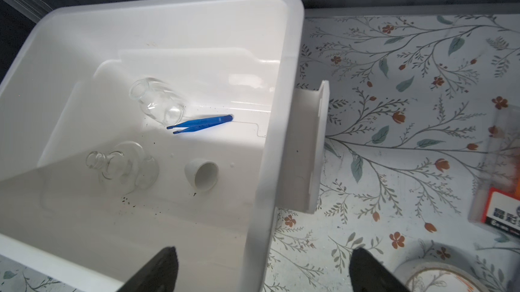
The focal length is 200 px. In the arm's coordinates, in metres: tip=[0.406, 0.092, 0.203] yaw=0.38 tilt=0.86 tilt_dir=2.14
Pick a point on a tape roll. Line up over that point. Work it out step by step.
Tape roll: pixel (449, 290)
Spot straight below the gripper: (268, 254)
Error right in the image: about 0.162 m
Error up in the image: about -0.047 m
Image right, in the arm's axes = (cos(yaw), sin(yaw)) = (cos(0.38), sin(0.38)) = (0.929, 0.371)
Image up, in the arm's axes = (-sin(yaw), cos(yaw)) = (-0.371, 0.929)
Move = error right * image right + error up * image up = 0.162 * (0.929, 0.371) + (-0.047) * (-0.371, 0.929) = (0.168, 0.016) m
Goal = tip + move = (0.406, 0.092) + (0.168, 0.016) = (0.574, 0.108) m
Length of the move = sqrt(0.168^2 + 0.016^2) = 0.169 m
Lined up to begin with (within 0.02 m)? 0.169 >= 0.02, so no
